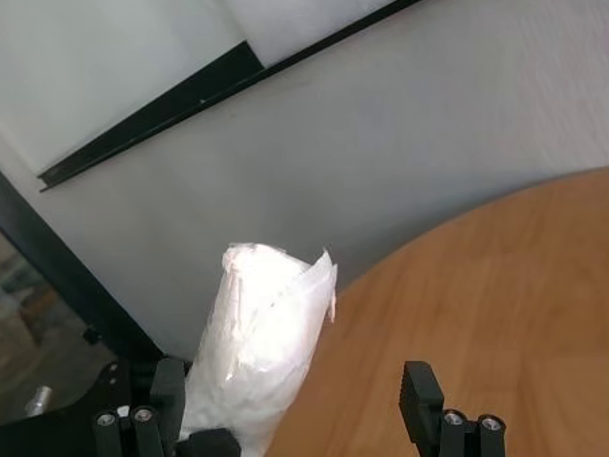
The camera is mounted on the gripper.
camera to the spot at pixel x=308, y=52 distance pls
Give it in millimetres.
652 millimetres

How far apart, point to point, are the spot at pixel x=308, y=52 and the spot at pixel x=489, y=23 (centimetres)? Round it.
21 centimetres

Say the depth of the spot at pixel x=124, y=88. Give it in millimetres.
1004 millimetres

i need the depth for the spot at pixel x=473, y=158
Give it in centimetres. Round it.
66 centimetres

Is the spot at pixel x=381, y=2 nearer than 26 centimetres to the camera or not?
no

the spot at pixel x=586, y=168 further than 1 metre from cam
no

